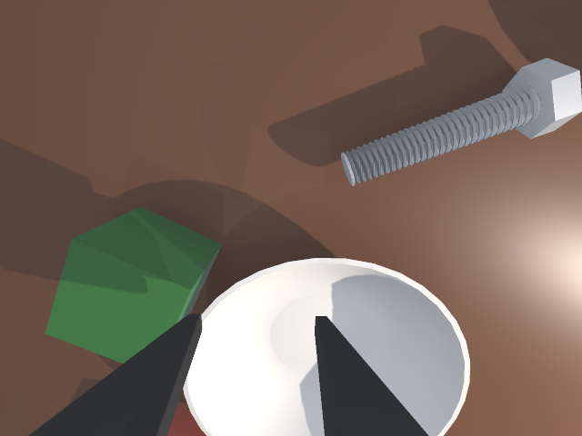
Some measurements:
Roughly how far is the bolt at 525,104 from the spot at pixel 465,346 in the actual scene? 12.5 centimetres
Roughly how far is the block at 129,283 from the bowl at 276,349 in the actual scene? 11.8 centimetres
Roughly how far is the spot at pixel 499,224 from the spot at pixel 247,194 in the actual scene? 16.0 centimetres
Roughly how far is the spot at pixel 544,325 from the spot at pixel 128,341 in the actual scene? 26.7 centimetres
